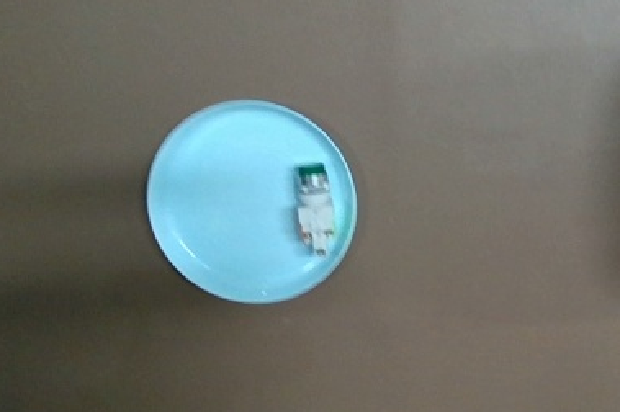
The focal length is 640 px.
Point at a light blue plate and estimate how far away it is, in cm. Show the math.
Location: (223, 179)
Edge pixels: (148, 201), (355, 201)
Size in pixels = 355 − 148 = 207 px
True size ≈ 18.5 cm
Distance = focal length × true size / size in pixels = 640 × 18.5 / 207 = 57.2 cm
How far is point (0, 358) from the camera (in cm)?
60.6
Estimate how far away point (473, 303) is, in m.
0.610
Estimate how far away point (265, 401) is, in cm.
62.6
